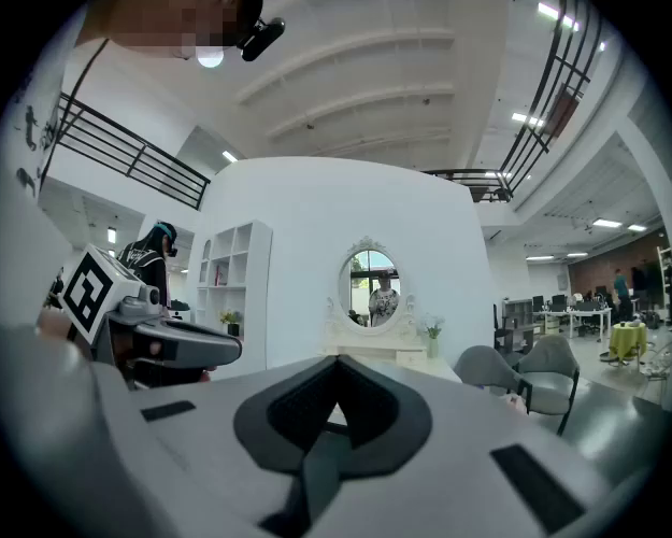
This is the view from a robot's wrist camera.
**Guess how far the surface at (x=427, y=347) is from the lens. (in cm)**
92.2 cm.

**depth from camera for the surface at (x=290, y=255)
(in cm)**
145.4 cm.

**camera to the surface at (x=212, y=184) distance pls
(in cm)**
237.6 cm.

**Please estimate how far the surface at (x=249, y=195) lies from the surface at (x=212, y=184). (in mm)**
1405 mm.

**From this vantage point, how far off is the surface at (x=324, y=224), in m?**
1.397 m.

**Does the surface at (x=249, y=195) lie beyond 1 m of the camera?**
Yep.

